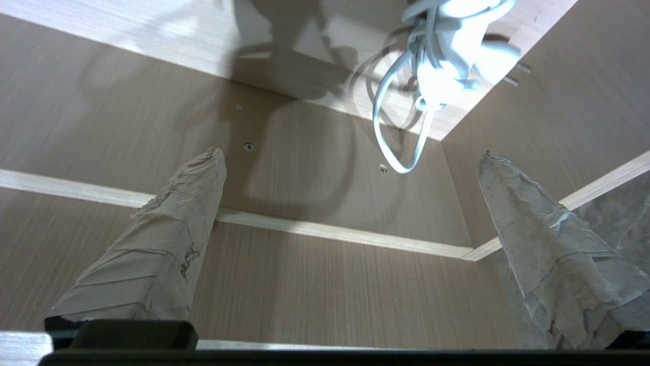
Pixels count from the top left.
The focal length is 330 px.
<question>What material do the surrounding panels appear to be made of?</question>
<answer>They appear to be made of wood or a wood-grain material.</answer>
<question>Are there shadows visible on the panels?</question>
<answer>Yes, there are.</answer>
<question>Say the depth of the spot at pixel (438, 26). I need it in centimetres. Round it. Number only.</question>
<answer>20</answer>
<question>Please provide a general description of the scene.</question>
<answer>The photo looks into a wooden compartment with panels of light wood grain. A white object with a looped cord is near the top, and shadows fall across the panels. Two gripper fingers wrapped in wrinkled, tape-like material extend into view from the left and right.</answer>
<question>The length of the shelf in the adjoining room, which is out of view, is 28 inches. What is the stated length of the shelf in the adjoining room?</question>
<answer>28 inches.</answer>
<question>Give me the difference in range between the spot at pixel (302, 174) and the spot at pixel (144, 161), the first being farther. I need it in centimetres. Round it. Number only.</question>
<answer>4</answer>
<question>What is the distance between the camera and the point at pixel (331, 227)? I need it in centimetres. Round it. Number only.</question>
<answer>23</answer>
